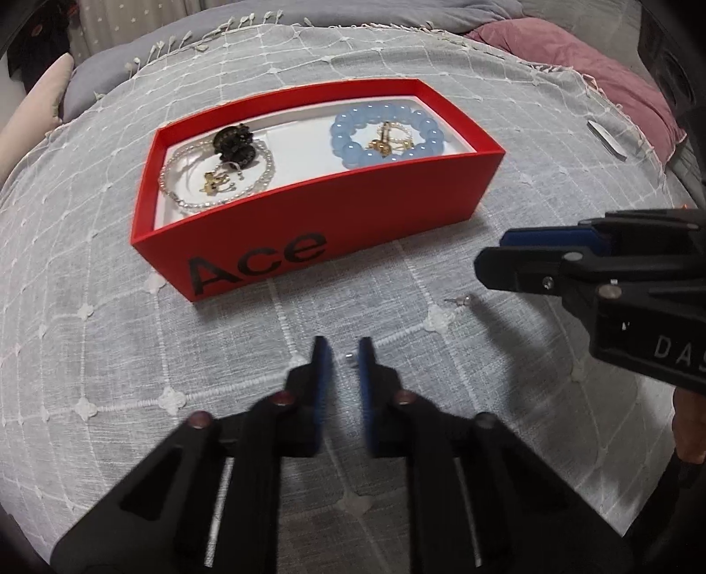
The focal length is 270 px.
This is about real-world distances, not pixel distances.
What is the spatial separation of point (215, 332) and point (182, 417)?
1.89 inches

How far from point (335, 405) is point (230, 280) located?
0.08 meters

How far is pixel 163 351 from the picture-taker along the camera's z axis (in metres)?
0.12

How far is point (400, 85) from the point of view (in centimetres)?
14.9

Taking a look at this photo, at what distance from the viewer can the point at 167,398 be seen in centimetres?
10.7

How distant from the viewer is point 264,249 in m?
0.12

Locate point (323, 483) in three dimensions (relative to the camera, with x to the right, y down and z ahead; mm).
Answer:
(-8, 89, 94)

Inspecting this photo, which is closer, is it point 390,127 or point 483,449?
point 483,449

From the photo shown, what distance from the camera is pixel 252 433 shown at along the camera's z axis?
61 mm

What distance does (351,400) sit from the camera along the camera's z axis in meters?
0.11

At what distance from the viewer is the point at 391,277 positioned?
0.14 m

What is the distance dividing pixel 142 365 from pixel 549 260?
195 mm

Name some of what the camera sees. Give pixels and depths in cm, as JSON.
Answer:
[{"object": "tiny silver earring stud", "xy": [350, 356], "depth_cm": 12.1}, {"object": "red cardboard box", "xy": [309, 221], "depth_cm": 11.0}]

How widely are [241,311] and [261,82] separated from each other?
281 millimetres

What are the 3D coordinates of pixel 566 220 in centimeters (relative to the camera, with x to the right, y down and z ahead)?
(18.2, -4.7, 16.1)

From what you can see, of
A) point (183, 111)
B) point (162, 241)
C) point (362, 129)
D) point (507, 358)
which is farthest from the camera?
point (183, 111)

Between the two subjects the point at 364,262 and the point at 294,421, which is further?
the point at 364,262

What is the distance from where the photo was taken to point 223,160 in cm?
12.8
